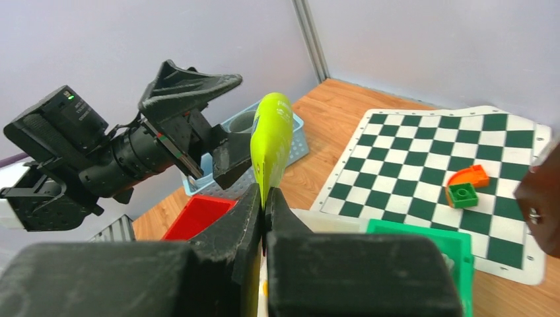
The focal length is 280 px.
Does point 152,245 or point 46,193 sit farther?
point 46,193

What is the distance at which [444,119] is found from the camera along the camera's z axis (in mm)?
585

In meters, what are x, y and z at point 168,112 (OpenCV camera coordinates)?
(-0.090, -0.037, 0.234)

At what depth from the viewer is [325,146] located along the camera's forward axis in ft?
2.194

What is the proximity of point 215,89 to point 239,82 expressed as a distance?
0.066 feet

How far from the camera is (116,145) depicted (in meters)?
0.280

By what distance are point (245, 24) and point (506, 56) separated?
571 mm

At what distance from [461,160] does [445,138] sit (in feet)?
0.211

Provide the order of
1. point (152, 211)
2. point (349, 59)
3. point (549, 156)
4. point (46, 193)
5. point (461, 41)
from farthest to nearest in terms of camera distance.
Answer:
1. point (349, 59)
2. point (152, 211)
3. point (461, 41)
4. point (549, 156)
5. point (46, 193)

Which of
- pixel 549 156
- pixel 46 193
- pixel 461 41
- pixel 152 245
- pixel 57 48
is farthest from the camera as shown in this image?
pixel 57 48

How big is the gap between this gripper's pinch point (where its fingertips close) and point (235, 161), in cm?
13.9

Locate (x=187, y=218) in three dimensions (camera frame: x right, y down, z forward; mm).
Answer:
(-181, 124, 570)

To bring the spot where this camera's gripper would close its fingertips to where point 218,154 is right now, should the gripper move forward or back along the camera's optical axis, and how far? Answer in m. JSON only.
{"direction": "forward", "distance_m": 0.159}

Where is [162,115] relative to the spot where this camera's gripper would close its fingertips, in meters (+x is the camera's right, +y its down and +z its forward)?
(-0.089, -0.052, 0.086)

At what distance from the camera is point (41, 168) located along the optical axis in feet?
0.872

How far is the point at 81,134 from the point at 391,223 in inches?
14.72

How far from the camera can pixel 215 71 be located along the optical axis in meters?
0.752

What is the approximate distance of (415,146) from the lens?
1.851ft

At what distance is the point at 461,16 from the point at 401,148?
253mm

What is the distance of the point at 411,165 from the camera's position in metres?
0.534

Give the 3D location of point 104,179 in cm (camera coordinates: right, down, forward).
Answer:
(-17.5, 2.3, 28.5)

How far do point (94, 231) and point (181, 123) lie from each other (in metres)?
0.662

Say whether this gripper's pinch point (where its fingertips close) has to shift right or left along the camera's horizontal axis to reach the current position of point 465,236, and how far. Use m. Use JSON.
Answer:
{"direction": "right", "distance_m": 0.230}

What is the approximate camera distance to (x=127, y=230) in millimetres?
718

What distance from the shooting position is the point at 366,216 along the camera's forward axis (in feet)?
1.612

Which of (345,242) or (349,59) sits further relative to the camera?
(349,59)
